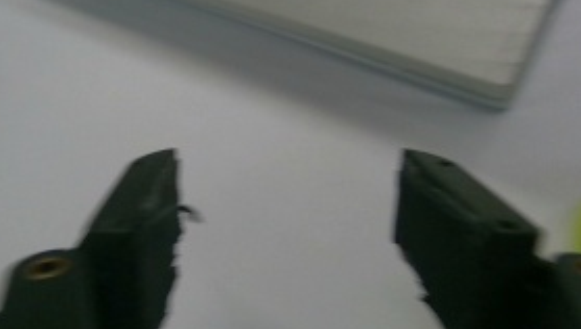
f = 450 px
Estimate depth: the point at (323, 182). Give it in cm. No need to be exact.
Around 22 centimetres
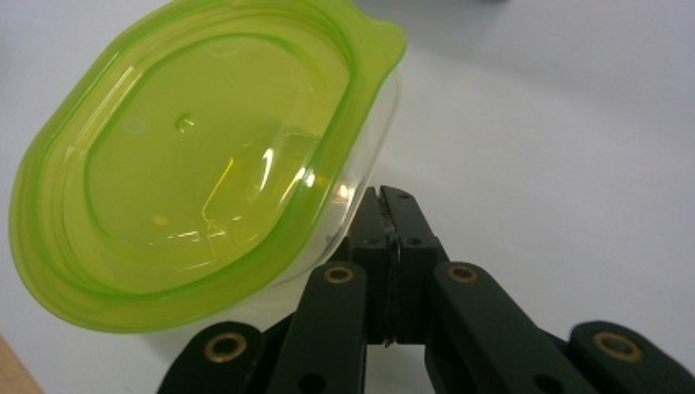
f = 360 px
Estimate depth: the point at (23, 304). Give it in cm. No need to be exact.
Around 16 centimetres
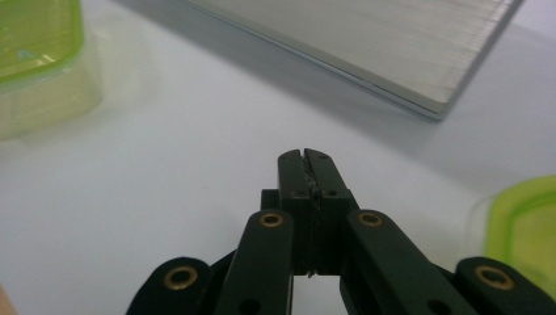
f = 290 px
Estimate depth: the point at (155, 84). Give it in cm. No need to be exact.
Around 24 centimetres
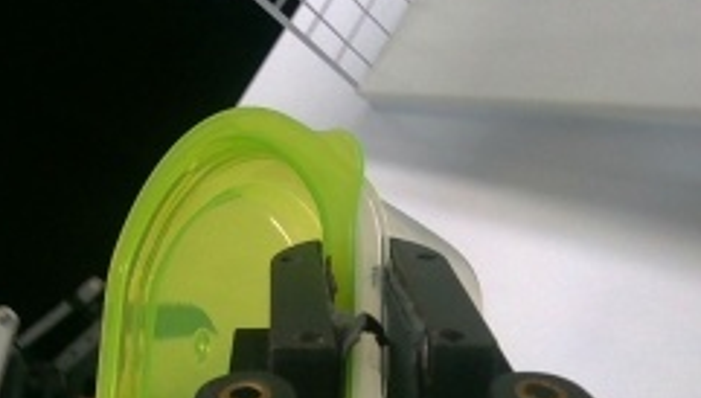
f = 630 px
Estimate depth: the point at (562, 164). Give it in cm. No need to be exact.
Around 29 centimetres
